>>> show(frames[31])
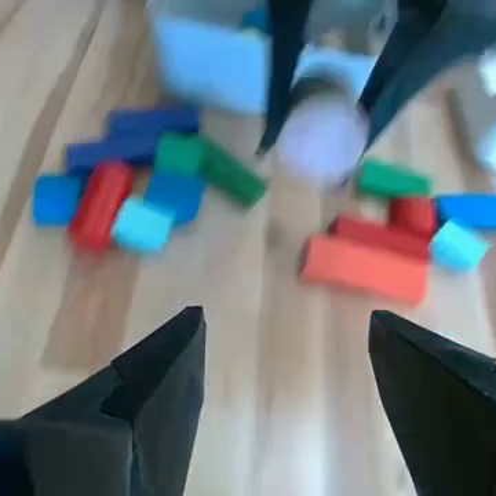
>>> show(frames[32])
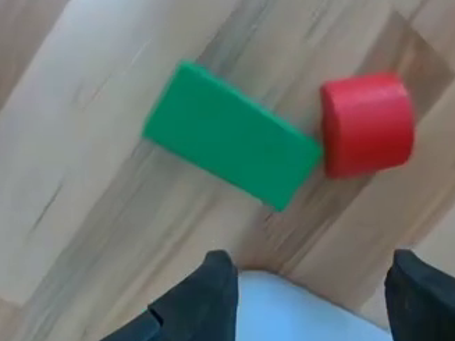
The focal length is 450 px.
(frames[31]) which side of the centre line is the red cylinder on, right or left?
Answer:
left
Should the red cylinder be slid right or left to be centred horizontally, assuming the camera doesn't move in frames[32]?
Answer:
left
